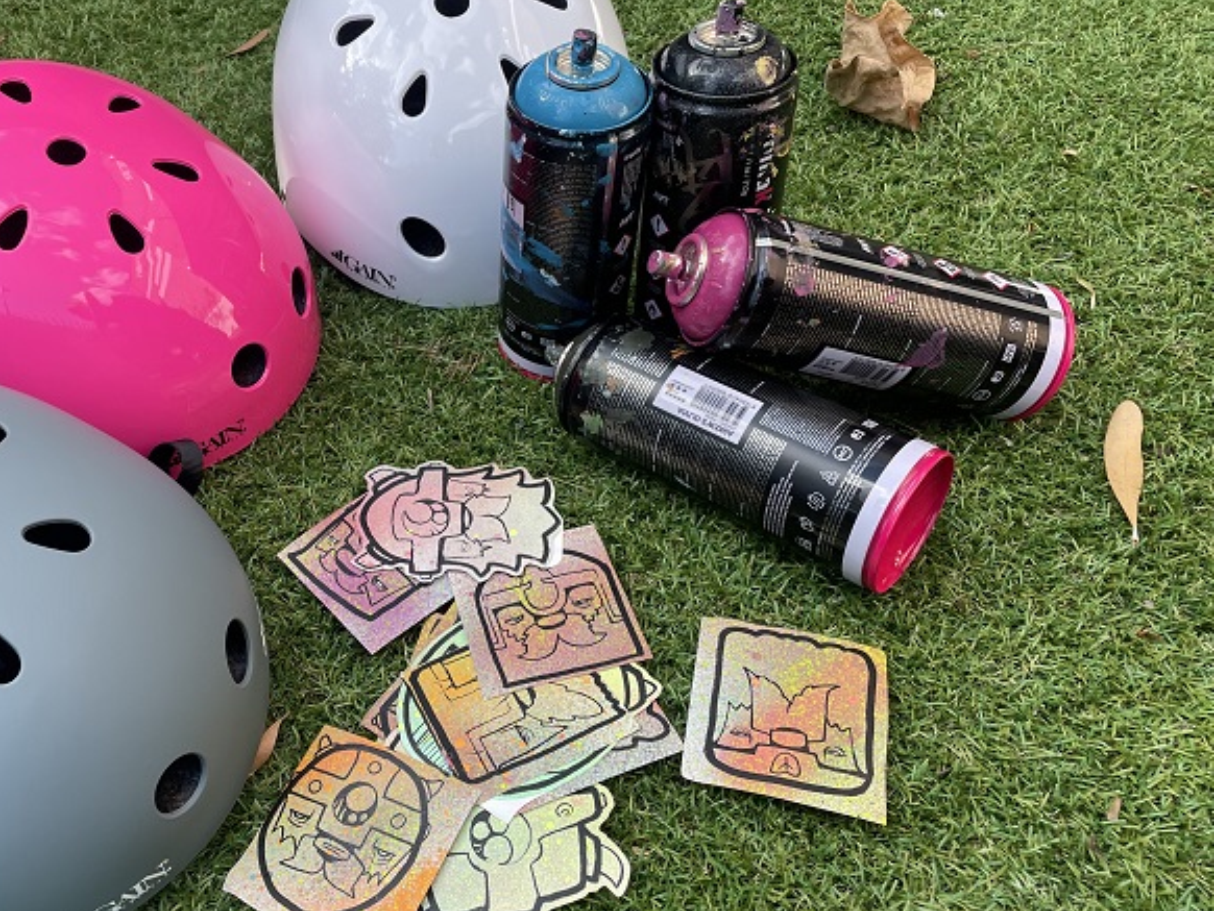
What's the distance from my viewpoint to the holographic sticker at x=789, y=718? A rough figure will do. I'd estimate 75 cm.
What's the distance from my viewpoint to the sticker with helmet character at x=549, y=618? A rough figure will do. I'd estimate 78 cm.
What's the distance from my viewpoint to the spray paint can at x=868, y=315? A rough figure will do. I'd estimate 79 cm.
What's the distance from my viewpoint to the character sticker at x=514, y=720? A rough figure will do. I'd estimate 75 cm.
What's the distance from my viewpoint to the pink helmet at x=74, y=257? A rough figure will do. I'd estimate 78 cm.
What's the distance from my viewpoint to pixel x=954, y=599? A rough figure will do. I'd estimate 78 cm.
